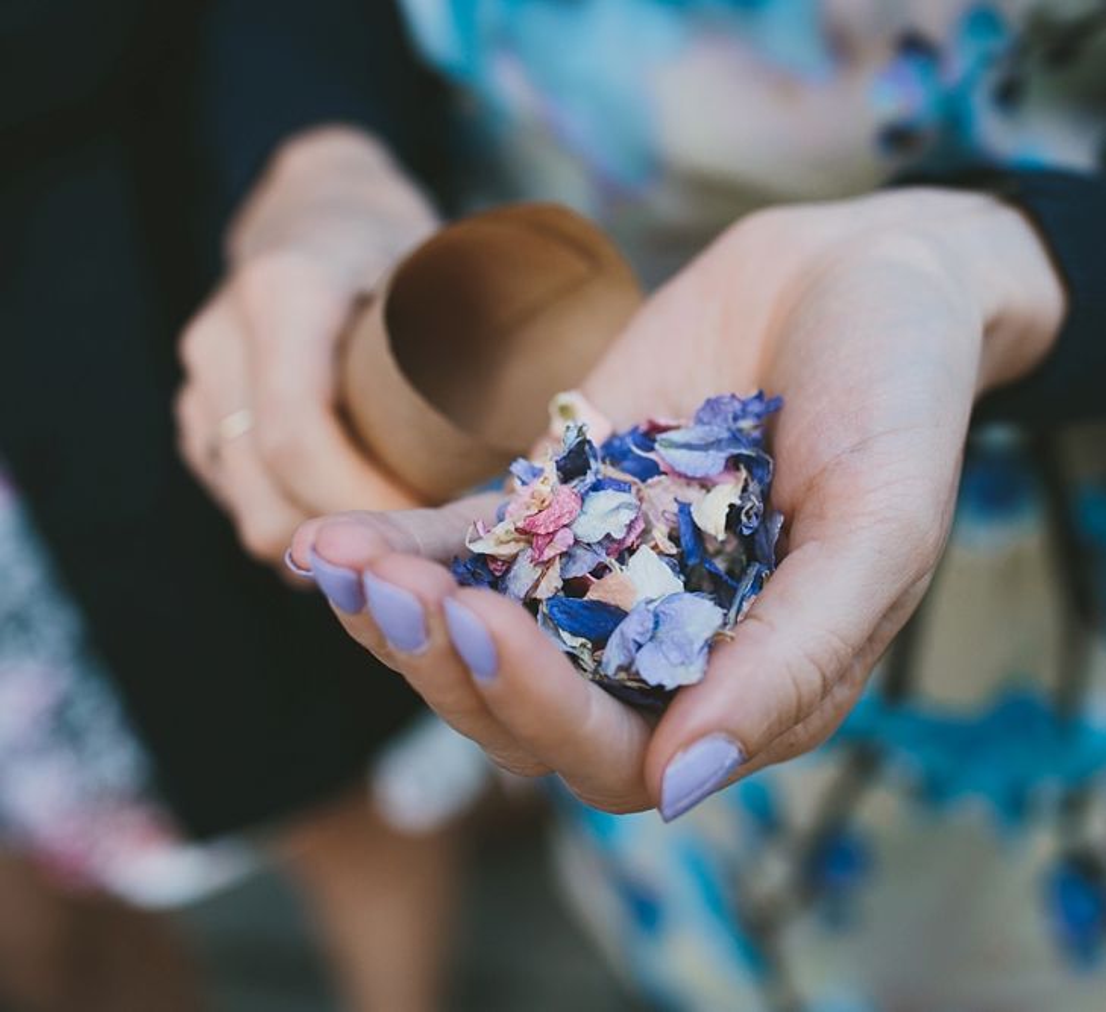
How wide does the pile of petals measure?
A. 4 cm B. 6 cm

B. 6 cm

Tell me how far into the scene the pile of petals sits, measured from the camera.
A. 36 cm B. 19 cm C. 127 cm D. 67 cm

A. 36 cm

